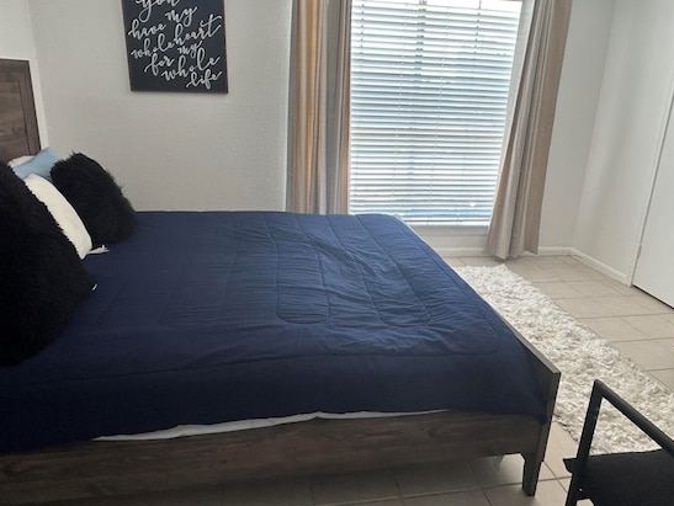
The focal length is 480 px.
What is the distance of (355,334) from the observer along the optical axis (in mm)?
1565

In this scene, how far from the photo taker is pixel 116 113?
3312mm

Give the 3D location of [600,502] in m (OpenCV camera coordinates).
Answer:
(0.67, 0.63, 1.19)

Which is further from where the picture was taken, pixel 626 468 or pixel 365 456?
pixel 365 456

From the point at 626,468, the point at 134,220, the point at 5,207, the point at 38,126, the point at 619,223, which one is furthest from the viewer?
the point at 619,223

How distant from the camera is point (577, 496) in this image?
1263 mm

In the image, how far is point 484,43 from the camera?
3.60m

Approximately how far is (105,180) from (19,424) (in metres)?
1.43

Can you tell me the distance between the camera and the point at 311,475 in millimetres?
1733

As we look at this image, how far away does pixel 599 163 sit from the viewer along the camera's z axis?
12.8 ft

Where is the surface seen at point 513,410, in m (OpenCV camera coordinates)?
(0.58, 0.52, 1.54)

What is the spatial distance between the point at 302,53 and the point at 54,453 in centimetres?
271

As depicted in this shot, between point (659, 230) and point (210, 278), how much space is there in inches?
124

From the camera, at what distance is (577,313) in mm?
3107

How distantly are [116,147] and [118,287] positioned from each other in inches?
75.3

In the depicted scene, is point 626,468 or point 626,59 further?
point 626,59

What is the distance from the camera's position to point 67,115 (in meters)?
3.27

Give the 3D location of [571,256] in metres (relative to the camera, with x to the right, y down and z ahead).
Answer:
(2.11, 0.03, 4.22)

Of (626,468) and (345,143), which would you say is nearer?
(626,468)

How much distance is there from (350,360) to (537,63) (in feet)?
10.1

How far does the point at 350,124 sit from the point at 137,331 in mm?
2439

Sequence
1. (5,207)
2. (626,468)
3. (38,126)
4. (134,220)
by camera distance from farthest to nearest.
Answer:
(38,126), (134,220), (5,207), (626,468)

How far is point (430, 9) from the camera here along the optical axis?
345cm
